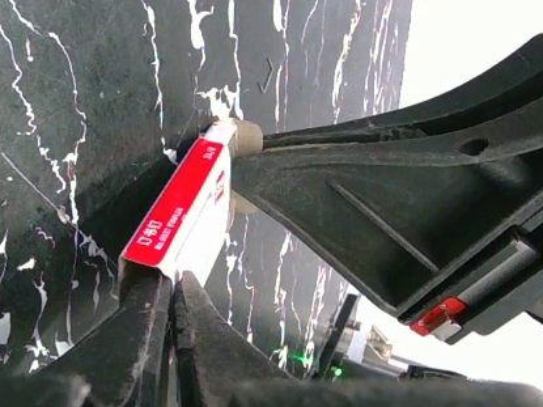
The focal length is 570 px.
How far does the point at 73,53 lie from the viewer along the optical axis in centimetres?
12.2

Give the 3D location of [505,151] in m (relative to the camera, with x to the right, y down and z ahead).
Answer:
(0.069, -0.016, 0.182)

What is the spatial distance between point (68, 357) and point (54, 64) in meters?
0.067

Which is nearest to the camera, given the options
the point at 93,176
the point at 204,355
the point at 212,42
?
the point at 204,355

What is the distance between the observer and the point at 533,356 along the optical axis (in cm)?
79.2

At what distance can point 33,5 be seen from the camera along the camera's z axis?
0.107 meters

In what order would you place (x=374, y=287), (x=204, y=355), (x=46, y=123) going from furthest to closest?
(x=374, y=287)
(x=46, y=123)
(x=204, y=355)

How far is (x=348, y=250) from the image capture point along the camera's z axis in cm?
20.6

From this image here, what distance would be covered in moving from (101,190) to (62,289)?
2.8 cm

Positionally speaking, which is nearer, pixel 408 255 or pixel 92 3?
pixel 92 3

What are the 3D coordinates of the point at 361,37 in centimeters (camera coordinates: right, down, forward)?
(5.8, -11.0, 38.9)

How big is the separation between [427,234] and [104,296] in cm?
11.0

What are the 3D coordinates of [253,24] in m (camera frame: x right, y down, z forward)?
(-0.007, -0.067, 0.213)

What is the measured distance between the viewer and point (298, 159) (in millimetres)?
196

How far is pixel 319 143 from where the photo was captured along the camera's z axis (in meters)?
0.213

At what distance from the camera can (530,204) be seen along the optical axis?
0.609 feet

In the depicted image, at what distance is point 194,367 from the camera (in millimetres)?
79

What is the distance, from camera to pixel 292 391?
0.110ft

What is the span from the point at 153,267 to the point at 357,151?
0.094m

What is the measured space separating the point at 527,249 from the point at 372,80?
0.943 feet

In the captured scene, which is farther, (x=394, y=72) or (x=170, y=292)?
(x=394, y=72)

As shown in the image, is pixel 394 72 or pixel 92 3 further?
pixel 394 72
